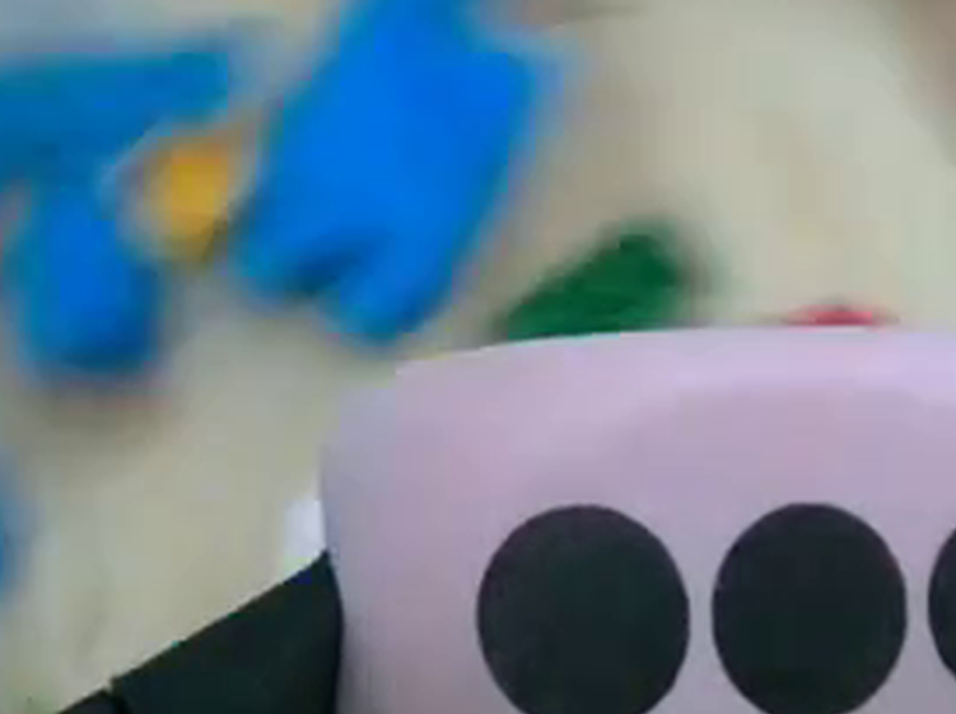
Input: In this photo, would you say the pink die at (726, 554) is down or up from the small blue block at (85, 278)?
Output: down
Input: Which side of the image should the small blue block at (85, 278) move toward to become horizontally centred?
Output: right
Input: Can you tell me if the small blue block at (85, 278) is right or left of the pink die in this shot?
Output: left
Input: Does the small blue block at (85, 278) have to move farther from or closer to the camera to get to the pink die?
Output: closer
